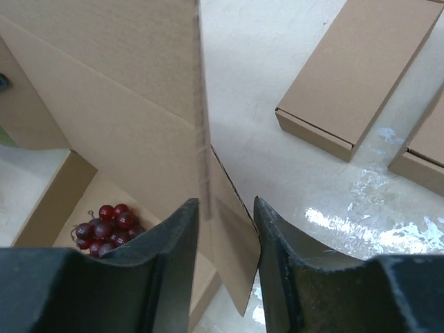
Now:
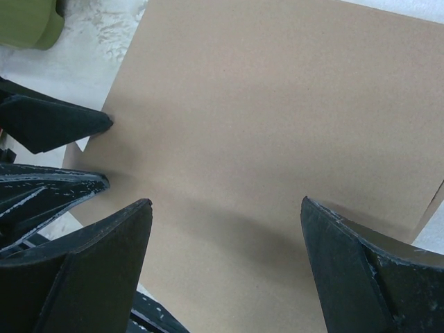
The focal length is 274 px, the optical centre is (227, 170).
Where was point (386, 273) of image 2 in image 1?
on the gripper
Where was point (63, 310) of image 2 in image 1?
on the gripper
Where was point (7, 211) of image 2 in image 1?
out of view
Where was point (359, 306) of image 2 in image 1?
on the gripper
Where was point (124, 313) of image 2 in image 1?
on the gripper
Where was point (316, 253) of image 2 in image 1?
on the gripper
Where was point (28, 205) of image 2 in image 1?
out of view
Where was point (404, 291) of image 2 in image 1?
on the gripper
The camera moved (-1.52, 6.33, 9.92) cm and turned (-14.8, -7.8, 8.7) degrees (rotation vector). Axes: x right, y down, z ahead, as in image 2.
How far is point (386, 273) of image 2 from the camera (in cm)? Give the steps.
Same point in image 1: it moves with the camera, so can't triangulate
Depth by eye ≈ 6.8 cm
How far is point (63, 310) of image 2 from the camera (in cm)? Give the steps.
Same point in image 1: it moves with the camera, so can't triangulate
Depth by eye ≈ 6.9 cm
